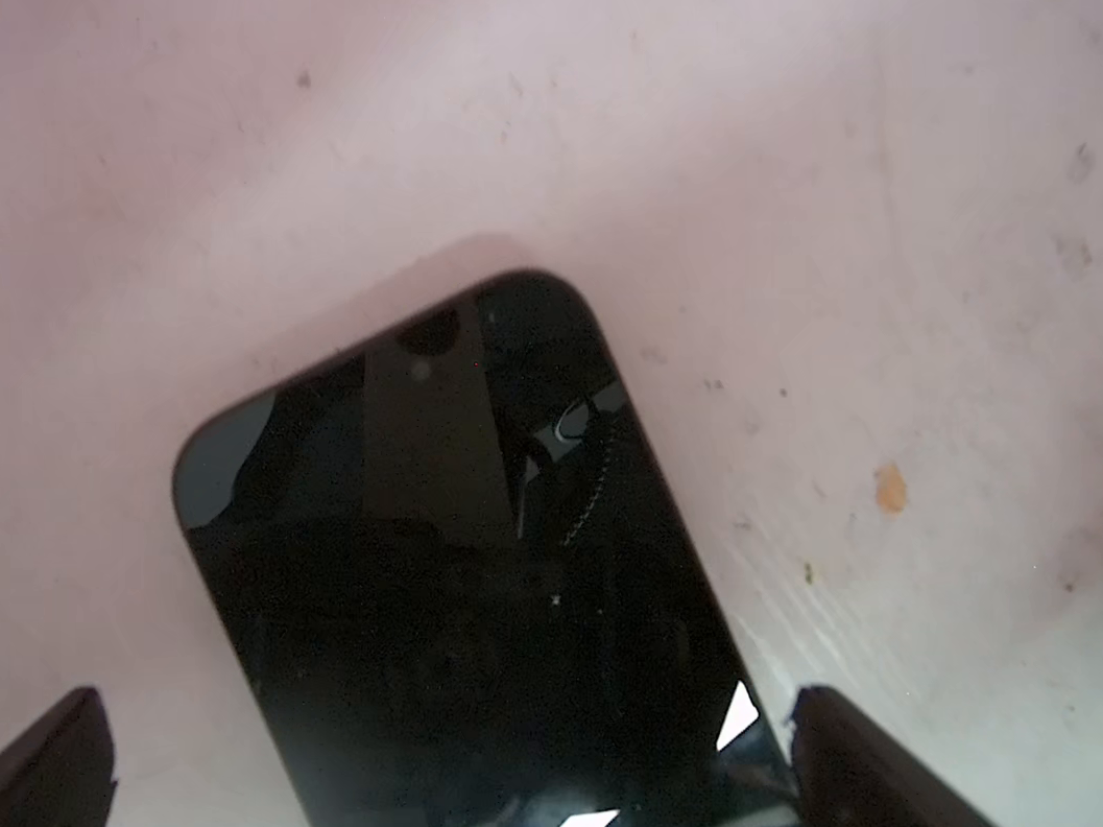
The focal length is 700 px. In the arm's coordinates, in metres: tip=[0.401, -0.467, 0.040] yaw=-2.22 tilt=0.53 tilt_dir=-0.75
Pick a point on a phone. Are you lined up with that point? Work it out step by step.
Phone: at (448, 562)
Going straight down, the gripper lands at: (441, 666)
Error right in the picture ~ 0.002 m
Error up in the picture ~ 0.016 m
Picture right, in the arm's axes = (cos(yaw), sin(yaw)) = (cos(-2.22), sin(-2.22)) = (-0.605, -0.797)
Picture up, in the arm's axes = (-sin(yaw), cos(yaw)) = (0.797, -0.605)
Move = error right * picture right + error up * picture up = 0.002 * (-0.605, -0.797) + 0.016 * (0.797, -0.605) = (0.012, -0.011) m
Goal = tip + move = (0.401, -0.467) + (0.012, -0.011) = (0.413, -0.478) m
Length of the move = sqrt(0.012**2 + (-0.011)**2) = 0.016 m
Lined up (within 0.02 m)? 0.016 < 0.02, so yes
